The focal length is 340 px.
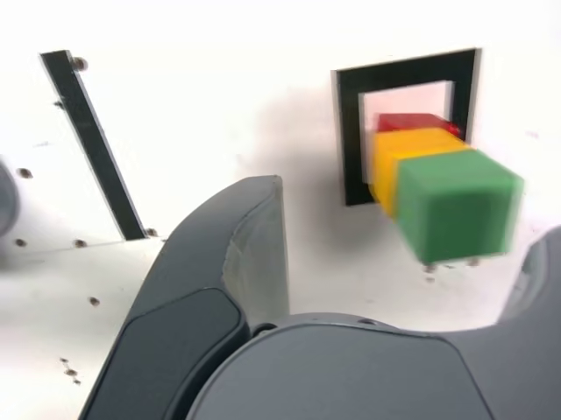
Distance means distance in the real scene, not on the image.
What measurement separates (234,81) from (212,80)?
0.01 metres

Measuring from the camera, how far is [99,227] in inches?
11.31

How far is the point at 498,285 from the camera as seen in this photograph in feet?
1.07

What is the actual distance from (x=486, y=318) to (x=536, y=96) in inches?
8.69

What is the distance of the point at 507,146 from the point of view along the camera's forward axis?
0.26 meters

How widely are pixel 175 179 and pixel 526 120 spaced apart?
26.7cm

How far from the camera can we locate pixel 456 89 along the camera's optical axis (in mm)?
239

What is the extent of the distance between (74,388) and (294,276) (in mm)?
299

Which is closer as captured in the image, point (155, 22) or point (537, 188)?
point (155, 22)

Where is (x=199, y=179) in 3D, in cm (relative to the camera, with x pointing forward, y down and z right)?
(26.8, -2.4, -6.1)

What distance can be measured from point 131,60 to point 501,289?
1.229ft

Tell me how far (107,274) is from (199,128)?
0.548ft

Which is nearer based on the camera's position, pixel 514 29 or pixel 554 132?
pixel 514 29

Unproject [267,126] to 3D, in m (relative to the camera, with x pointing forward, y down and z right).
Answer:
(0.249, -0.061, -0.007)

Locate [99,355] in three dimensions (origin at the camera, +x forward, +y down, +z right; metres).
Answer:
(0.364, 0.156, -0.192)

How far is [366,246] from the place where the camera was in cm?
30.1

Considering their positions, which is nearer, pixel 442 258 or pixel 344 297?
pixel 442 258

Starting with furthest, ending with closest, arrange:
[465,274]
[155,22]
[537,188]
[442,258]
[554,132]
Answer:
[465,274], [537,188], [554,132], [155,22], [442,258]

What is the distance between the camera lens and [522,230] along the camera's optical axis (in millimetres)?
296

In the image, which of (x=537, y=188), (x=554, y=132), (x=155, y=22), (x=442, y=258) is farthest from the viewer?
(x=537, y=188)

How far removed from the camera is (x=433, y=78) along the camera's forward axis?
0.23 m

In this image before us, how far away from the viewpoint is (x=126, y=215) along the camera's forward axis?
28.3cm

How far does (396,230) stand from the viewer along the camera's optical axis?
29.3 centimetres
